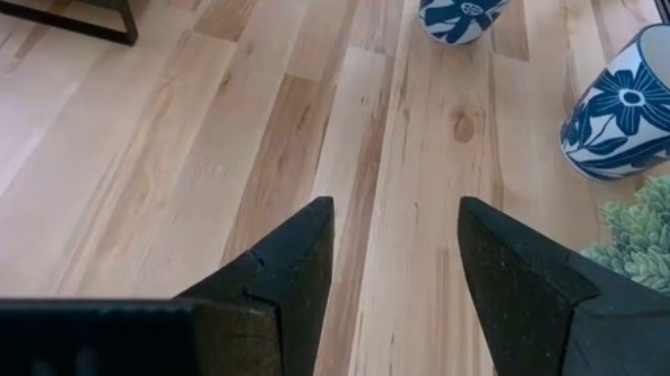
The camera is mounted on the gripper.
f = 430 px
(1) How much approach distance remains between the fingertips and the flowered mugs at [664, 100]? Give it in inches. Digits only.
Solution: 6.6
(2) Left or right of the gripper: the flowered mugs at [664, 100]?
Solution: right
